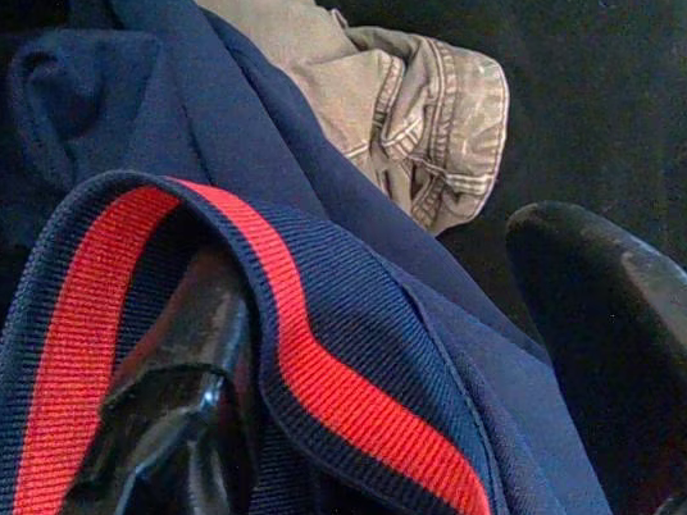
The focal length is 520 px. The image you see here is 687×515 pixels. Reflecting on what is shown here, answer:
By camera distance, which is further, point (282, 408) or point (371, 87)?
point (371, 87)

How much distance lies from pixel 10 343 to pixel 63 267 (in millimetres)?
15

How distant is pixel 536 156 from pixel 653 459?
235 mm

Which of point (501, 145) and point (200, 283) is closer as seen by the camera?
point (200, 283)

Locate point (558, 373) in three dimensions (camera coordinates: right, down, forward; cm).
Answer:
(3.7, 2.0, 9.1)

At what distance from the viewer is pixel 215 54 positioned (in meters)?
0.150

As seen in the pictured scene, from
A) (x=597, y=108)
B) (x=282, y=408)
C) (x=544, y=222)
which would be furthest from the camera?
(x=597, y=108)

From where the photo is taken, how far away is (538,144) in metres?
0.274

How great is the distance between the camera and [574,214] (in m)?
0.089

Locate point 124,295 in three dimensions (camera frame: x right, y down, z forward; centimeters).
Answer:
(-3.8, 0.7, 8.9)

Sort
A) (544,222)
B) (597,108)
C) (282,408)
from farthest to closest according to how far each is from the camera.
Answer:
1. (597,108)
2. (544,222)
3. (282,408)

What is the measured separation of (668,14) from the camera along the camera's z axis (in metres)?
0.216

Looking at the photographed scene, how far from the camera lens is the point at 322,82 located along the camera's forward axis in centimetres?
25.2

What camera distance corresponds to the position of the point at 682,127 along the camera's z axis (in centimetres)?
23.2

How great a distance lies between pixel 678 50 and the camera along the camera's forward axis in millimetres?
221

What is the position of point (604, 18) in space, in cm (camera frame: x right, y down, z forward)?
(11.3, -10.3, 22.8)

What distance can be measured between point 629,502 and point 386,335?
3.9 centimetres

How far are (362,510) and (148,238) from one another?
0.185 feet

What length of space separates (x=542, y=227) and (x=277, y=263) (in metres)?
0.048

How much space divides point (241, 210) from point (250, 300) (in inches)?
0.59

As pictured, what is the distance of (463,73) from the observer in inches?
10.27

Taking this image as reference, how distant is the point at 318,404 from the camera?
71 mm

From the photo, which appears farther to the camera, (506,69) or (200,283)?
(506,69)
